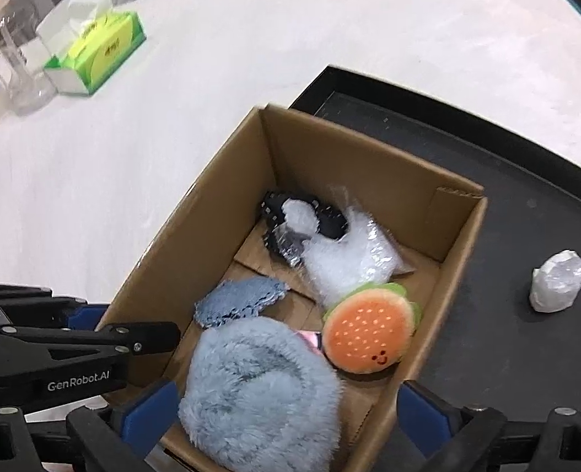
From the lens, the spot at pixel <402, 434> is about 9.7 in away.
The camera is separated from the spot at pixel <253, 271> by 12.2 in.
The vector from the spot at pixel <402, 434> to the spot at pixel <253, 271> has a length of 6.3 in.
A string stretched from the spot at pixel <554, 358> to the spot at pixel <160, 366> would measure 11.5 in.
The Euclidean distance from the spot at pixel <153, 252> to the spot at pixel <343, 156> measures 5.2 in.
